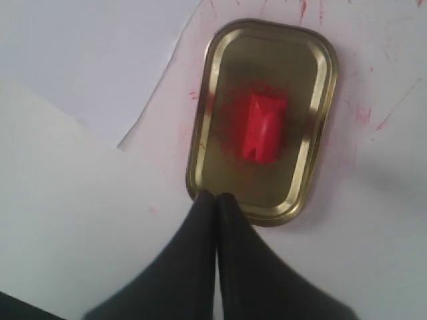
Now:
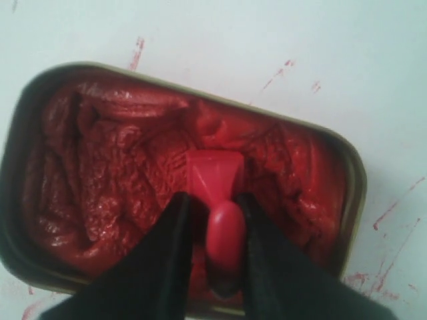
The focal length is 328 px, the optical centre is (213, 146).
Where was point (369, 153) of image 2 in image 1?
out of view
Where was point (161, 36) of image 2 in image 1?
out of view
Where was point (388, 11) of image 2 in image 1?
out of view
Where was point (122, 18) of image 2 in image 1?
out of view
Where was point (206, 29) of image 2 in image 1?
out of view
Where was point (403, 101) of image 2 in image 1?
out of view
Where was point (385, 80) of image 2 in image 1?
out of view
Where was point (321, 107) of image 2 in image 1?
out of view
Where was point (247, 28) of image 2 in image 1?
out of view
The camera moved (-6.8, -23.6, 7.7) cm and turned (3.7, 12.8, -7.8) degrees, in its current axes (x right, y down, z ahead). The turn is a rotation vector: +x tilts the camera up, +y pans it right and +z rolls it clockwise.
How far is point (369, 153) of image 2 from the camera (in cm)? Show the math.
Match in image 1: out of view, so can't triangulate
Depth by eye ≈ 12.3 cm
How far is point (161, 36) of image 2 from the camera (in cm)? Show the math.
Match in image 1: out of view, so can't triangulate
Depth by eye ≈ 11.2 cm
